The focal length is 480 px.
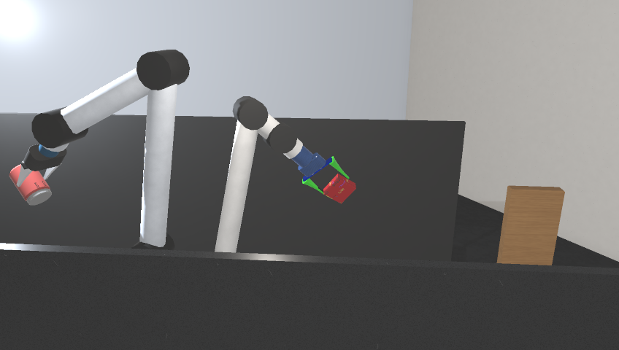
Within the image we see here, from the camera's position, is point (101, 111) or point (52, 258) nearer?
point (52, 258)

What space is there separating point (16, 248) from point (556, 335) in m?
0.81

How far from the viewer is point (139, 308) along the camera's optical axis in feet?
2.42

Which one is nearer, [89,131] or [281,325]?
[281,325]

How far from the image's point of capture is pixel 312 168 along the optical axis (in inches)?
58.80

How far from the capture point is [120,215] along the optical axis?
6.105 ft

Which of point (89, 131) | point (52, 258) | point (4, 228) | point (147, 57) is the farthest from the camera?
point (4, 228)

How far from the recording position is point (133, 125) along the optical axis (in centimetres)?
174.1

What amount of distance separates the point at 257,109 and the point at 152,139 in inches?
12.17

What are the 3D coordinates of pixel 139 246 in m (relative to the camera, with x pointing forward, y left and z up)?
(1.466, 0.520, -0.220)

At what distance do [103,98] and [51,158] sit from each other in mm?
290

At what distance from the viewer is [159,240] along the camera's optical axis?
148.4cm

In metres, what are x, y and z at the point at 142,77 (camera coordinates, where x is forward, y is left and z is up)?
(1.290, 0.448, 0.262)

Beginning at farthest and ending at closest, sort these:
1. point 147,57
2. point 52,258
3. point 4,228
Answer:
point 4,228, point 147,57, point 52,258

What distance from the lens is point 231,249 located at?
1.46 m

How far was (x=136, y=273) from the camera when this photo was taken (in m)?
0.72

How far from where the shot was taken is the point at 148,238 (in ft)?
4.82

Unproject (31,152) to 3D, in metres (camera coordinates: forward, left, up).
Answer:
(1.411, 0.819, 0.065)

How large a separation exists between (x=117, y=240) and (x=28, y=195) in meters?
0.45

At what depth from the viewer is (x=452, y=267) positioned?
67.4 centimetres

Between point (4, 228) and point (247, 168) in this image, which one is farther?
point (4, 228)

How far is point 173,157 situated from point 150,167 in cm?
38.4

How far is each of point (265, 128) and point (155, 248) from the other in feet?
1.67
